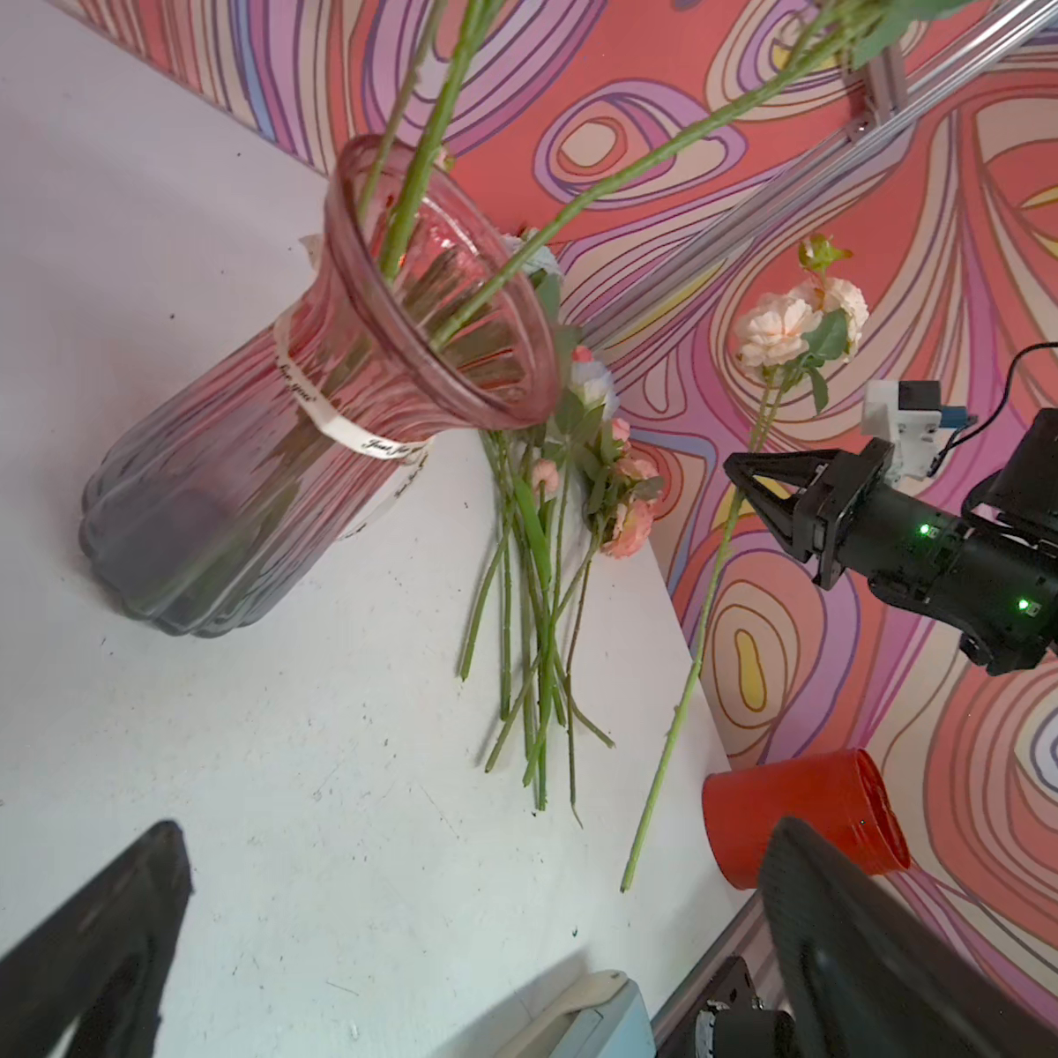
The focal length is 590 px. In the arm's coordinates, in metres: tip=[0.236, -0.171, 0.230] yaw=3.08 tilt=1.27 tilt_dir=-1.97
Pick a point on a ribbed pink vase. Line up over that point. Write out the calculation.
Ribbed pink vase: pixel (220, 497)
Going straight down, the gripper lands at: (26, 946)
Error right in the picture ≈ -0.015 m (measured in the arm's xy plane; from this camera angle, the point appears right of the landing spot)
Error up in the picture ≈ 0.129 m
Picture right, in the arm's axes = (cos(yaw), sin(yaw)) = (cos(3.08), sin(3.08)) = (-0.998, 0.062)
Picture up, in the arm's axes = (-sin(yaw), cos(yaw)) = (-0.062, -0.998)
Move = error right * picture right + error up * picture up = -0.015 * (-0.998, 0.062) + 0.129 * (-0.062, -0.998) = (0.007, -0.130) m
New position = tip + move = (0.236, -0.171) + (0.007, -0.130) = (0.243, -0.301) m
Distance to move = sqrt(0.007^2 + (-0.130)^2) = 0.130 m
Lined up already (within 0.02 m)? 0.130 >= 0.02, so no
